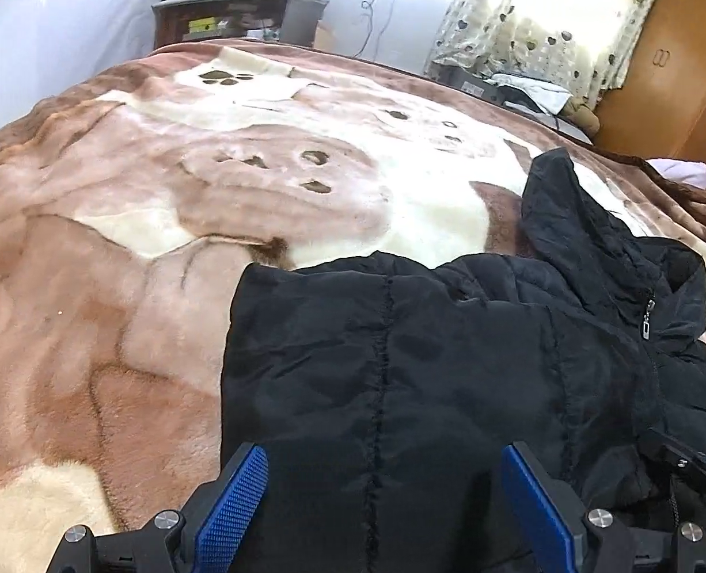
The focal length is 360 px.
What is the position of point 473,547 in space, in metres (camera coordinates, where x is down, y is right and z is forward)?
(0.113, 0.051, 0.117)

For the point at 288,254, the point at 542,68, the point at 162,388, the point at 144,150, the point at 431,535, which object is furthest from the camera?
the point at 542,68

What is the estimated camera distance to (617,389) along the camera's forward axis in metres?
0.161

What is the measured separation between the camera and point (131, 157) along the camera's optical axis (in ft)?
1.112

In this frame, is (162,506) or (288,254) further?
(288,254)

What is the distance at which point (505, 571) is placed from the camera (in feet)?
0.384

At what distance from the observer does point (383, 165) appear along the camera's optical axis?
0.425 metres

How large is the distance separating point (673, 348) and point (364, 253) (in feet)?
1.152

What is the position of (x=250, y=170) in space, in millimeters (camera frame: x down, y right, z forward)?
(-122, -106, 344)

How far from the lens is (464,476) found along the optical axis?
128 mm

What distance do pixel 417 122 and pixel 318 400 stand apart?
60.4cm

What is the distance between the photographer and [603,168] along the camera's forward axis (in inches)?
31.56

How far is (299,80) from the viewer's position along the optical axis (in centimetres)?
65.4

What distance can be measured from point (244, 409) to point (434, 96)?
889mm

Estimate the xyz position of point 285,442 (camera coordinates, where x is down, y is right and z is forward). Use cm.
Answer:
(6.0, -2.8, 12.9)

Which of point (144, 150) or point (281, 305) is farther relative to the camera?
point (144, 150)

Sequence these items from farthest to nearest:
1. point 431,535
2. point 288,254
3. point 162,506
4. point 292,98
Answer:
point 292,98
point 288,254
point 162,506
point 431,535

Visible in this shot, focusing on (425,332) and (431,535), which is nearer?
(431,535)

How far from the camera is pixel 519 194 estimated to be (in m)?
0.476

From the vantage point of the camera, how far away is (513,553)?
0.117m

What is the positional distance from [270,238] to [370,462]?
8.10 inches

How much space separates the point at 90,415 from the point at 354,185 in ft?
1.042

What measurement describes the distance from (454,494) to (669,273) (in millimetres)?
444
